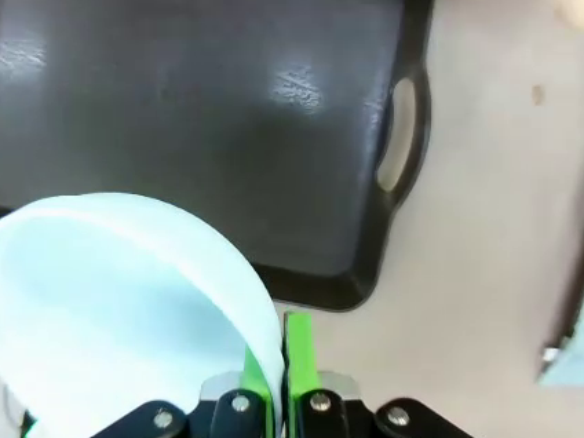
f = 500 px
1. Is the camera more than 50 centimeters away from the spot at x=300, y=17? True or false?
False
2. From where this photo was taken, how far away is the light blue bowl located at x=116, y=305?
16.8 centimeters
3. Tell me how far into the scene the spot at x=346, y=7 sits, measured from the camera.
34.6 centimeters
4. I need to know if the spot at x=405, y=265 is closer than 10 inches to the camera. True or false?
False
